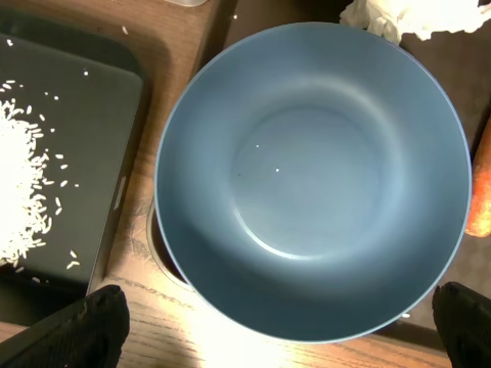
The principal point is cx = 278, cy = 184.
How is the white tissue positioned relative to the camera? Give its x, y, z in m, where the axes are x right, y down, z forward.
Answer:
(0.080, -0.118, 0.234)
